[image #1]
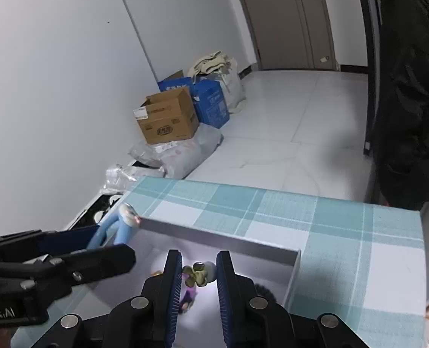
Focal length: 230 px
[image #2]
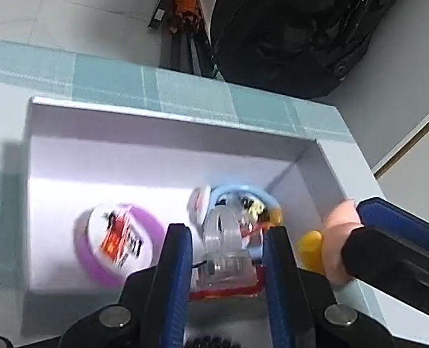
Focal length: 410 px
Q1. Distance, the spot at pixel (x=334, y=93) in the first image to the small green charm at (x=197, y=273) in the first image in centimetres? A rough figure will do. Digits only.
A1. 181

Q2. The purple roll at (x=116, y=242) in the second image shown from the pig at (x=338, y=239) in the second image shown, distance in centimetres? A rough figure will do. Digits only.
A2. 12

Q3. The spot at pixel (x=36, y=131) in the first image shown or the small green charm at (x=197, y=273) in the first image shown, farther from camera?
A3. spot at pixel (x=36, y=131) in the first image shown

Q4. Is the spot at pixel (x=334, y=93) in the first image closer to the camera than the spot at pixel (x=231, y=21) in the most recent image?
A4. no

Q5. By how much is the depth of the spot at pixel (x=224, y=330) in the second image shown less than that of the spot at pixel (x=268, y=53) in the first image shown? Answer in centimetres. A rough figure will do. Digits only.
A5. 197

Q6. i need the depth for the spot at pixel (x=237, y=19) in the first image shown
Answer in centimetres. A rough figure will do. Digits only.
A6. 202

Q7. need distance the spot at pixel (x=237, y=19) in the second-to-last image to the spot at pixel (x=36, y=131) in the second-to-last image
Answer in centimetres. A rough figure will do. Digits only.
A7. 214

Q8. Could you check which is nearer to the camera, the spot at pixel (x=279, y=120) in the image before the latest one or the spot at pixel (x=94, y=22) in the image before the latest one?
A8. spot at pixel (x=94, y=22) in the image before the latest one

